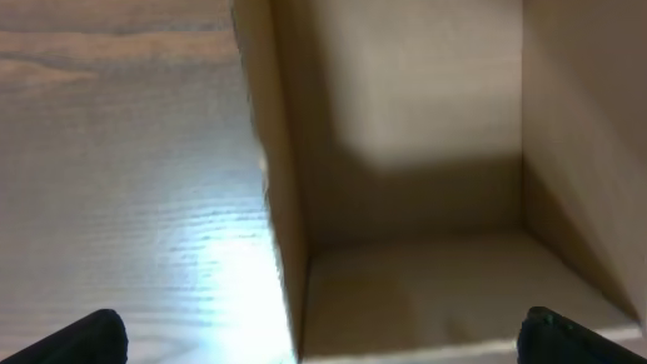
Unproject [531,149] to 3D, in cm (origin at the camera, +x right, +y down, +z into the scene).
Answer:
(11.3, -1.8, 22.2)

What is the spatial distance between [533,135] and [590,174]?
4.8 cm

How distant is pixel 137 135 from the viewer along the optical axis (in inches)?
9.28

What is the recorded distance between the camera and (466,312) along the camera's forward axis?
17.4cm

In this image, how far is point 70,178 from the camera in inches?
9.60

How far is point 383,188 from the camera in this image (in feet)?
0.792

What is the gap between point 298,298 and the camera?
179mm

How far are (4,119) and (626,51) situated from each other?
0.309 m

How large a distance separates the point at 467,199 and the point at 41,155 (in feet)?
0.840

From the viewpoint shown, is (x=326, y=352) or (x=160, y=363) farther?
(x=160, y=363)

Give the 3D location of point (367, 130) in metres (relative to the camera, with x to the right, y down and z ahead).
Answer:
(0.025, -0.029, 0.232)

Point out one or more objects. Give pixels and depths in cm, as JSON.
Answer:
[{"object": "container", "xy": [408, 70], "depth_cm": 22.2}]

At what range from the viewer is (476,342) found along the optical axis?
0.156 meters

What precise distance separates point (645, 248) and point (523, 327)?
0.301 ft

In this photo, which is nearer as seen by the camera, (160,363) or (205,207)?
(205,207)

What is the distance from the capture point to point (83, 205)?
24.9 cm

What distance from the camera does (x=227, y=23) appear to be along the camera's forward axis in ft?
0.716

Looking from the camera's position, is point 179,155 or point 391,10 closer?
point 391,10
